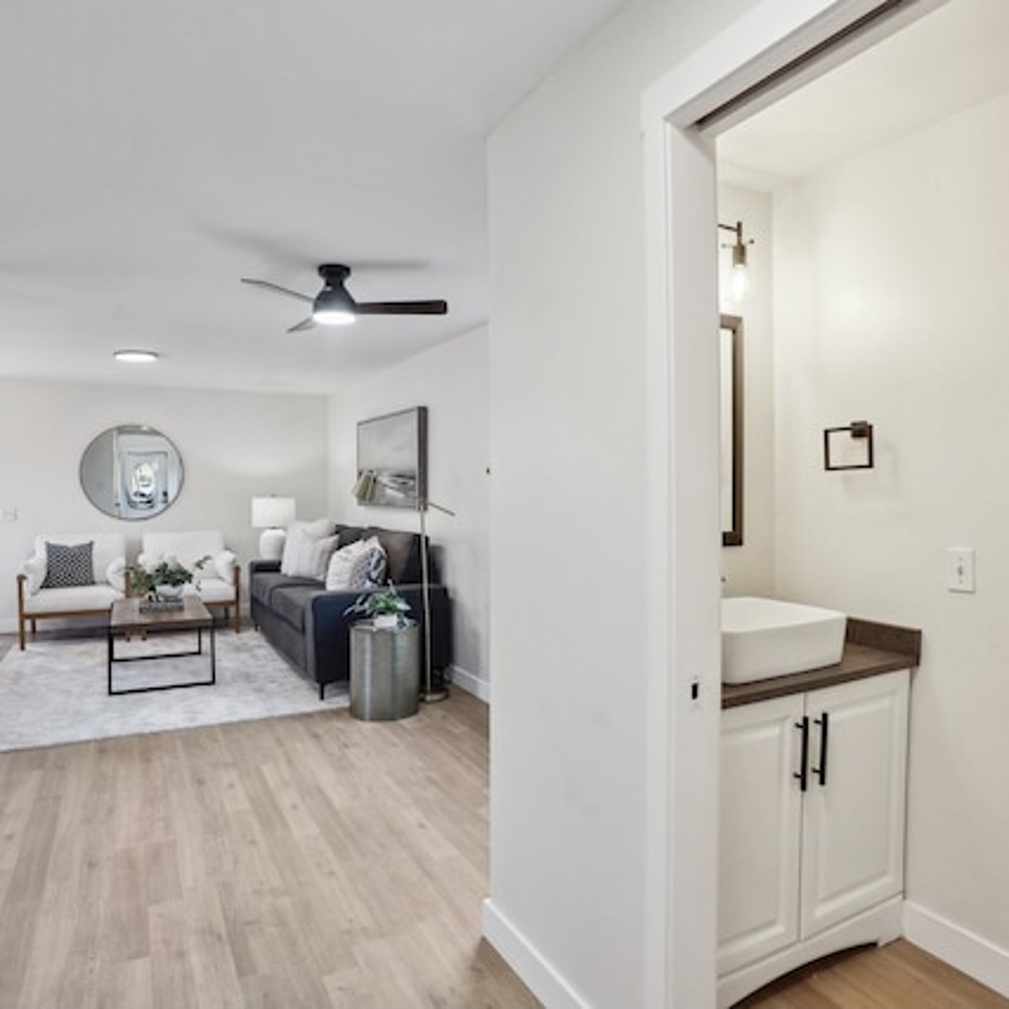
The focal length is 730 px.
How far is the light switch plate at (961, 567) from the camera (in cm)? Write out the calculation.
Endpoints: (961, 547), (961, 593)
Actual size ≈ 12.7 cm
Apparent size = 593 - 547 = 46 px
Depth = focal length * actual size / apparent size = 730 * 12.7 / 46 = 201.5 cm
